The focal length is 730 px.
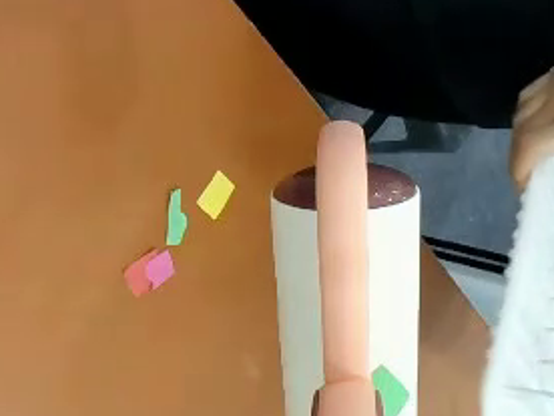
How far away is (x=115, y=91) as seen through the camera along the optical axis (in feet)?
1.508

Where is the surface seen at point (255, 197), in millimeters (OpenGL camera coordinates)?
(-17, 8, -572)

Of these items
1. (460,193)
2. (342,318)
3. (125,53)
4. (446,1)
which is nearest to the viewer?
(342,318)

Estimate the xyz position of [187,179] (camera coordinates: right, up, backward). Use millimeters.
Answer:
(-63, 21, -517)

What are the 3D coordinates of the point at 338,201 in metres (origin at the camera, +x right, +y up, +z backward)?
(0.012, 0.001, -0.147)

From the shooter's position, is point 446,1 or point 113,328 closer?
point 113,328

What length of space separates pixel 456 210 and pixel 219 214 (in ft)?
6.175

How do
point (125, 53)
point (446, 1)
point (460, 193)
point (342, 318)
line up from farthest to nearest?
point (460, 193) → point (446, 1) → point (125, 53) → point (342, 318)

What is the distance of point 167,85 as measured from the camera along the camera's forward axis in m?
0.491

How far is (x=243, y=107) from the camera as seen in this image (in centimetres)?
54.7

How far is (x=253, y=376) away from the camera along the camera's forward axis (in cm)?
59.9

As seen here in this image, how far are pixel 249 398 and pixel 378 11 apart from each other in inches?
13.53

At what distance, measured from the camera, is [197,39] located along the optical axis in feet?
1.649

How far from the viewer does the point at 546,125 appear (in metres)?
0.435

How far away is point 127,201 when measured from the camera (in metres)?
0.479

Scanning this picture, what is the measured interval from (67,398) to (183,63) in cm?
24.0

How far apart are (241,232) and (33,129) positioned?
0.652ft

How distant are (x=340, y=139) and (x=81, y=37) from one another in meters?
0.321

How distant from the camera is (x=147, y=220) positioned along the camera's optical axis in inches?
19.40

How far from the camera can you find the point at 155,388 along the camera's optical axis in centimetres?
51.8

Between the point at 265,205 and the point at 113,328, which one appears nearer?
the point at 113,328

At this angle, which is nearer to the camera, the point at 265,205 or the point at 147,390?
the point at 147,390

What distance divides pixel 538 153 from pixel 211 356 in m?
0.290
